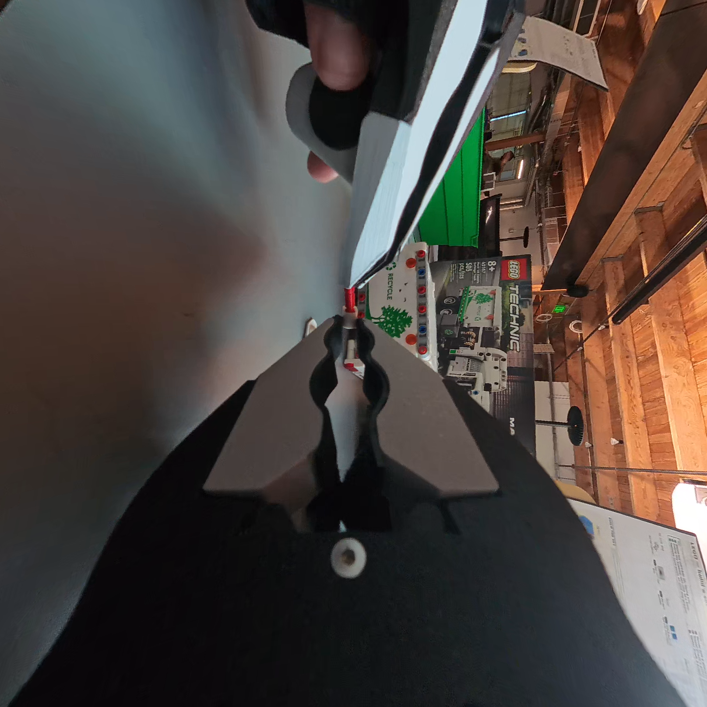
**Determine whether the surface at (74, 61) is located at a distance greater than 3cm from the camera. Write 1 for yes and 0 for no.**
1

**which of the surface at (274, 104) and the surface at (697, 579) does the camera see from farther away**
I think the surface at (697, 579).

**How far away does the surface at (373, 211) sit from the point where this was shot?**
I'd say 10.5cm.

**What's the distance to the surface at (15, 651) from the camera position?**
About 6.4cm from the camera.

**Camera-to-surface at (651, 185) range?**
Somewhere near 408.9cm.

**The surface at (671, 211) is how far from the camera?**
It's 415.3cm away.

